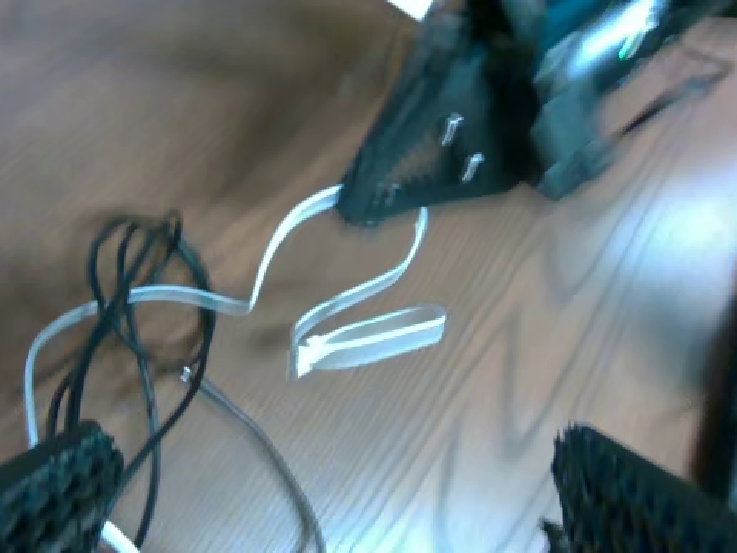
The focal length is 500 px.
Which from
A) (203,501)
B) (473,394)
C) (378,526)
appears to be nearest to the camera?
(203,501)

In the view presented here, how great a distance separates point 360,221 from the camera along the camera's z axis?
9.05 inches

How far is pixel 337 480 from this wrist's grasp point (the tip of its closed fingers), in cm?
24.0

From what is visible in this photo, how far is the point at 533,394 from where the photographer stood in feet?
1.281

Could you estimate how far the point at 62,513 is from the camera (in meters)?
0.077

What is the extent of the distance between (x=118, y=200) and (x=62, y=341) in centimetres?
10.1

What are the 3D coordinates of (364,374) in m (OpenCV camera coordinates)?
(-0.003, 0.068, 0.346)

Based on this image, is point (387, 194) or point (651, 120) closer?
point (387, 194)

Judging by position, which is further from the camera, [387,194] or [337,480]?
[337,480]

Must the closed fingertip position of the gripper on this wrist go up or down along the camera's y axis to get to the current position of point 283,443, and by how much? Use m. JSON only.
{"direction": "down", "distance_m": 0.071}

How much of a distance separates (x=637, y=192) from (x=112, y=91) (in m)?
0.494

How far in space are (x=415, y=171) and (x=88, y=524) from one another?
17.4 cm

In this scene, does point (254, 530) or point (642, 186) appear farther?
point (642, 186)

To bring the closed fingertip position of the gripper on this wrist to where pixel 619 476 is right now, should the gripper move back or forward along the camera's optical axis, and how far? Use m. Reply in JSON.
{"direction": "back", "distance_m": 0.017}

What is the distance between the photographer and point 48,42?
35.0cm

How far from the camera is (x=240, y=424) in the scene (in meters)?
0.305

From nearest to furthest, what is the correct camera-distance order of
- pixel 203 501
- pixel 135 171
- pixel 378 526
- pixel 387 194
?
pixel 387 194, pixel 203 501, pixel 378 526, pixel 135 171

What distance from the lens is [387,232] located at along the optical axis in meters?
0.395

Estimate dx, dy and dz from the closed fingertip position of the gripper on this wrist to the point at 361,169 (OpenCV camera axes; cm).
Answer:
(0.3, -8.1, 12.5)

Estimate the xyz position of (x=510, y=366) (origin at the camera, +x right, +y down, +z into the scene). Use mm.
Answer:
(109, 69, 392)

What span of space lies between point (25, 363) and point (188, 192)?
5.87 inches

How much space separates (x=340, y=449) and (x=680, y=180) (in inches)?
18.77

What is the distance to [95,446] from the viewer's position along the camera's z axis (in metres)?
0.087

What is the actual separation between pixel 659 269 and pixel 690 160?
0.553 feet

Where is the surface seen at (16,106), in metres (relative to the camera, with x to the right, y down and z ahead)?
(-0.242, -0.116, 0.324)

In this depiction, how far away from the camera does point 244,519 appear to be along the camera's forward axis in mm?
287

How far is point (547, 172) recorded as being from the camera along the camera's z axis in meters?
0.198
